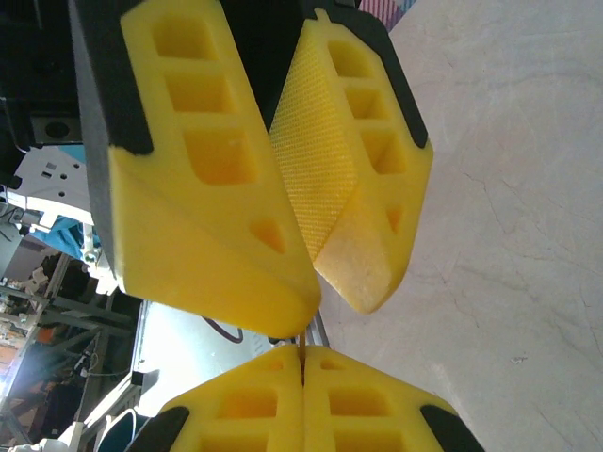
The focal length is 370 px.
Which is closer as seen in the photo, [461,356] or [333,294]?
[461,356]

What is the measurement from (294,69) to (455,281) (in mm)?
298

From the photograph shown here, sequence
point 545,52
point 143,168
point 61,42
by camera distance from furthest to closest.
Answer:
1. point 545,52
2. point 61,42
3. point 143,168

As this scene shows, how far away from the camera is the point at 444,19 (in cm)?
50.4

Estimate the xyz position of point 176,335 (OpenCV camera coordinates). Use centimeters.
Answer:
(-24.7, 22.2, 75.6)

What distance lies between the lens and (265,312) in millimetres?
63

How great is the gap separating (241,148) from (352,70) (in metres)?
0.042

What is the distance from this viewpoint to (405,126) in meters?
0.084

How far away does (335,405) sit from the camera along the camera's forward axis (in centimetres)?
7.1

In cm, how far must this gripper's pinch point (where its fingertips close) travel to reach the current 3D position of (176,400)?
3.6

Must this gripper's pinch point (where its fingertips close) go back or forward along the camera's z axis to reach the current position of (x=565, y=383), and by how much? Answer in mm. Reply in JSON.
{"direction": "forward", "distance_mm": 151}

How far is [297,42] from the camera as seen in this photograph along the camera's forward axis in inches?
3.38

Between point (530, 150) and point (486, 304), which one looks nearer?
point (486, 304)

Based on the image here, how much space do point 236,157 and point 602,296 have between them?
0.289m

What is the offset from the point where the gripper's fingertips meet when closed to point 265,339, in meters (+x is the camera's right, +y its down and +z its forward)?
(-0.046, 0.122, 0.426)

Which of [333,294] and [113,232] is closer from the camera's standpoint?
[113,232]

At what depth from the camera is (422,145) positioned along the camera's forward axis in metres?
0.085

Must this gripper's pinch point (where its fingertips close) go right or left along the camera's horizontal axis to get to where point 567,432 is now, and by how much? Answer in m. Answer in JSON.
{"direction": "right", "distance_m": 0.170}

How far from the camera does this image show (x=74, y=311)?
323.0 cm

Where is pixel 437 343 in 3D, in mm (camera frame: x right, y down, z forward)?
(124, 102, 324)

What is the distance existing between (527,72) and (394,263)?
397 millimetres

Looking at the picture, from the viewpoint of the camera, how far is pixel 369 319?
1.286ft

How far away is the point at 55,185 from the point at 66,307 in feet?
11.119

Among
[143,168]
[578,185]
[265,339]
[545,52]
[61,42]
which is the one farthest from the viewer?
[265,339]

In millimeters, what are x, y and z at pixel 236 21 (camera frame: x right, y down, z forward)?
(-15, -53, 94)

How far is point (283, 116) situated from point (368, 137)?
0.027 m

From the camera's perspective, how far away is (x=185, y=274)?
0.204 feet
